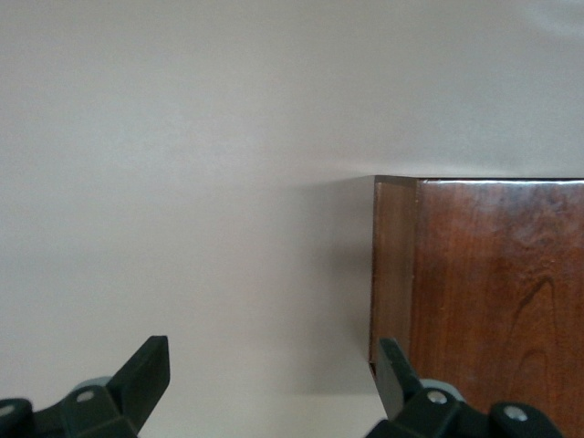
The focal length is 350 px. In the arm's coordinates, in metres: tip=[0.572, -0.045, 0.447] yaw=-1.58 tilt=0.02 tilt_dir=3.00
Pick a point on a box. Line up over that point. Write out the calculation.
Box: pixel (493, 292)
Spot straight below the gripper: (290, 229)
Offset right in the image: about 0.239 m
Offset up in the image: about -0.051 m
Image right, in the arm's axes = (cos(yaw), sin(yaw)) = (cos(-1.58), sin(-1.58)) = (-0.009, -1.000)
Image up, in the arm's axes = (-sin(yaw), cos(yaw)) = (1.000, -0.009)
Move = offset right * image right + offset up * image up = 0.239 * (-0.009, -1.000) + (-0.051) * (1.000, -0.009) = (-0.053, -0.239) m
Target = tip + move = (0.572, -0.045) + (-0.053, -0.239) = (0.519, -0.284) m
Length of the move = sqrt((-0.053)^2 + (-0.239)^2) = 0.245 m
Lined up before moving (within 0.02 m)? 0.245 >= 0.02, so no
